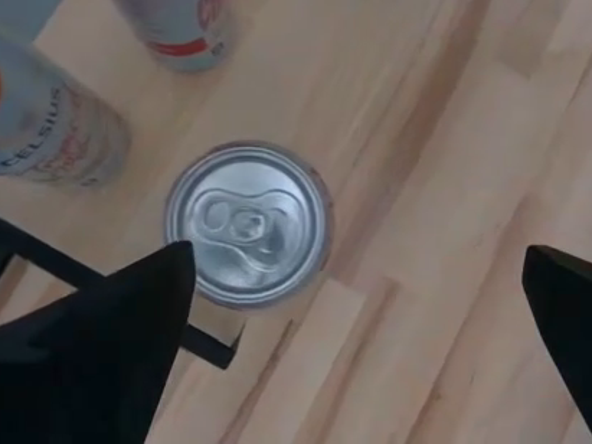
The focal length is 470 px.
gripper to the Diet can seen at (248, 205): go left or go right? left
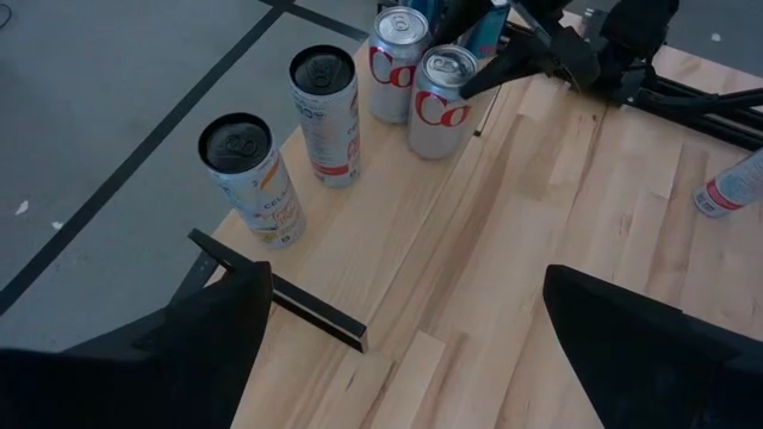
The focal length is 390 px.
gripper to the Diet can seen at (446, 70): go left or go right? right
